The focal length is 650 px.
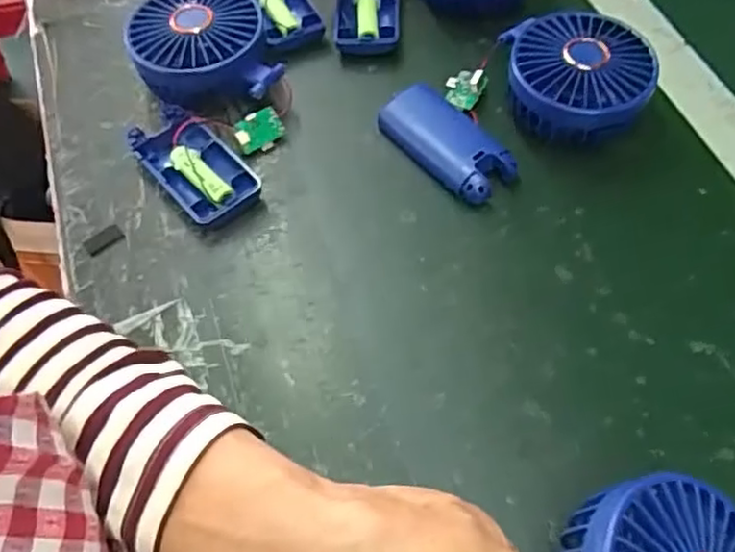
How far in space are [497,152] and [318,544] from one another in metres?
0.262

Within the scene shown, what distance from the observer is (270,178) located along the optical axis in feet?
1.366

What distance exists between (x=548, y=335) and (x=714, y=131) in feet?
0.598

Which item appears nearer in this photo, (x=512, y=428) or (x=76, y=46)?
(x=512, y=428)

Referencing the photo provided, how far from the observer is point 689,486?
0.259 meters

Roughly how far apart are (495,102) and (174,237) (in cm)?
22.4

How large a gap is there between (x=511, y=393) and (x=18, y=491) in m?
0.223

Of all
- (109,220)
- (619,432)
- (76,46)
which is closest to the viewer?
(619,432)

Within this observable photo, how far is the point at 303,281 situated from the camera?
379 mm

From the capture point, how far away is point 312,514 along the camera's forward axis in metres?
0.216

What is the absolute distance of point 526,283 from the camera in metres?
0.367

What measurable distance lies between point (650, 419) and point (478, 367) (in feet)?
0.291

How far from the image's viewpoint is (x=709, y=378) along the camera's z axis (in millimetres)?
334

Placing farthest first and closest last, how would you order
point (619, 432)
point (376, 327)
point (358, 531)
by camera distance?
point (376, 327) > point (619, 432) > point (358, 531)

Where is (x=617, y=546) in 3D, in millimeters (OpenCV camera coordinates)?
(92, 99, 238)

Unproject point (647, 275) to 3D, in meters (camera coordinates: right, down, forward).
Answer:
(0.157, 0.000, 0.364)

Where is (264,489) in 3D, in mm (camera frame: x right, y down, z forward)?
(-35, 73, 227)

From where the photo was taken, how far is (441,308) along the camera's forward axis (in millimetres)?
364

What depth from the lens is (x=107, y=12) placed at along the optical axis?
19.36 inches

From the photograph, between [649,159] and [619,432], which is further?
[649,159]

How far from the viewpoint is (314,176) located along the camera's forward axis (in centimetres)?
41.8

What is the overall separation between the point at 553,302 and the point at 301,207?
16.1cm

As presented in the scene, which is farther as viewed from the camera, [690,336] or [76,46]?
[76,46]
